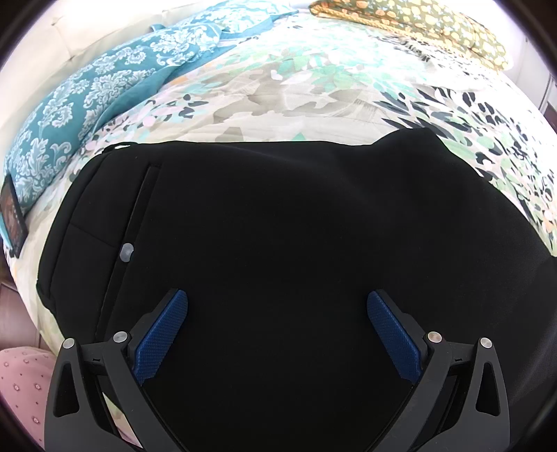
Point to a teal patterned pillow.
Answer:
(101,94)

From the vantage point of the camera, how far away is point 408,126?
18.7cm

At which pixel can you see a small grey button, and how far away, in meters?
(126, 252), 0.101 meters

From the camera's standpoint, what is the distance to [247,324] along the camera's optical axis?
9.3 centimetres

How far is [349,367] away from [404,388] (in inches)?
1.55

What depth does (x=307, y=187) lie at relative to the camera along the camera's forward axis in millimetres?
111

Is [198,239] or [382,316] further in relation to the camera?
[198,239]

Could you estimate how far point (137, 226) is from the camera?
4.14 inches

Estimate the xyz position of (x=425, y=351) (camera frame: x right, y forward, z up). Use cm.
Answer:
(5.4, 5.4, -4.4)

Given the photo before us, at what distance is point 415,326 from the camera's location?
0.067 m

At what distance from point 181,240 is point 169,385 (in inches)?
3.15

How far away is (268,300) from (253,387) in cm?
4.5

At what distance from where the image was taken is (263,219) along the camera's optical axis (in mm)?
107

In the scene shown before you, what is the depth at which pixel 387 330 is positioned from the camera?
0.254 ft

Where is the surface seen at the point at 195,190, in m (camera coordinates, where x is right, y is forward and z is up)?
(-0.043, 0.109, 0.021)

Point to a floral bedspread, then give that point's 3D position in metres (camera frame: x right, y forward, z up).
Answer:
[313, 94], at (0.048, 0.230, 0.171)

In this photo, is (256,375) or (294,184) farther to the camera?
(294,184)

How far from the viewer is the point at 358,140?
0.574ft

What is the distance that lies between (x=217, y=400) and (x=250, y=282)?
6.5 cm

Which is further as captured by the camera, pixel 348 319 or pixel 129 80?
pixel 129 80
